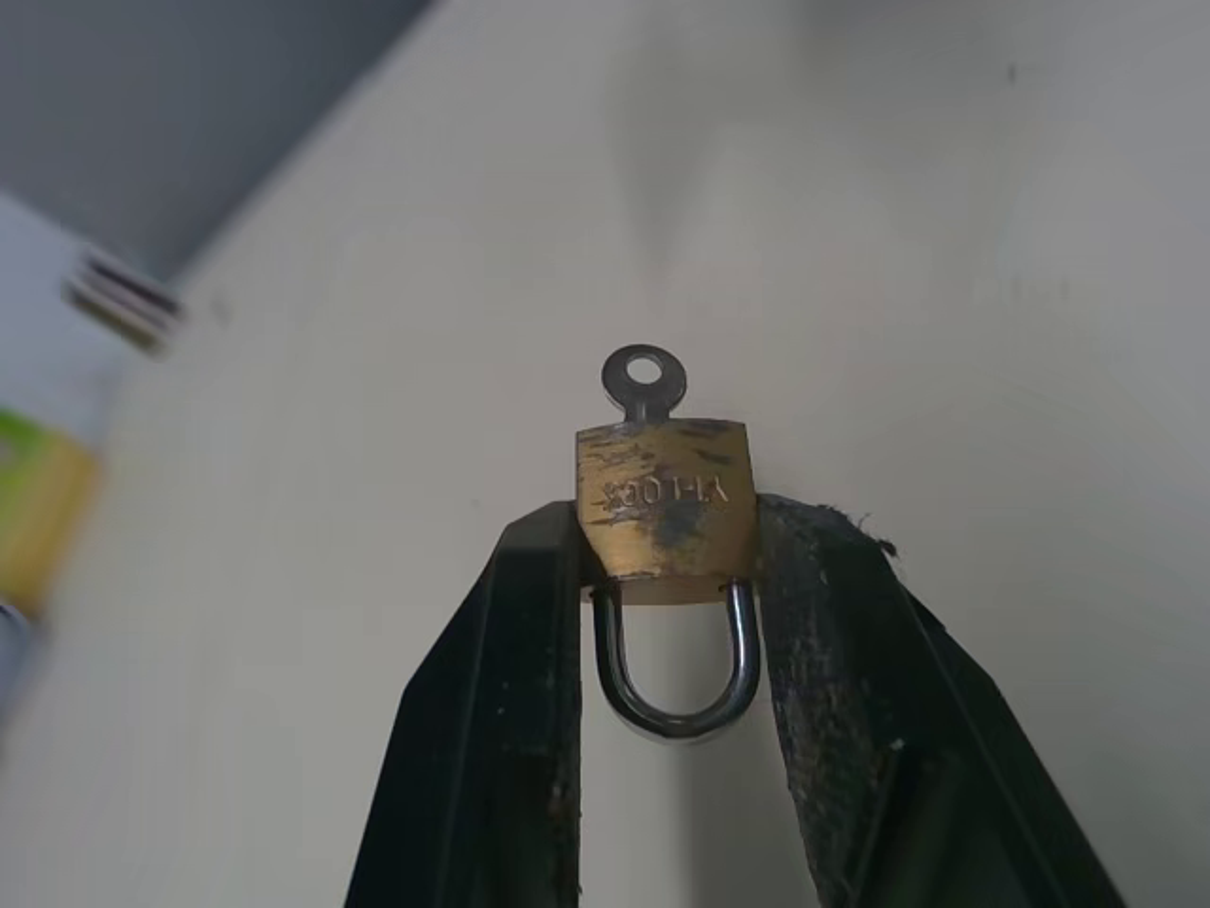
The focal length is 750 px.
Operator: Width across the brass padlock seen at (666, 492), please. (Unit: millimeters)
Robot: 20
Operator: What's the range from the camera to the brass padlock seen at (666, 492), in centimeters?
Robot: 9.2
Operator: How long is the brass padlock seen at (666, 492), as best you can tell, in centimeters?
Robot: 5.5
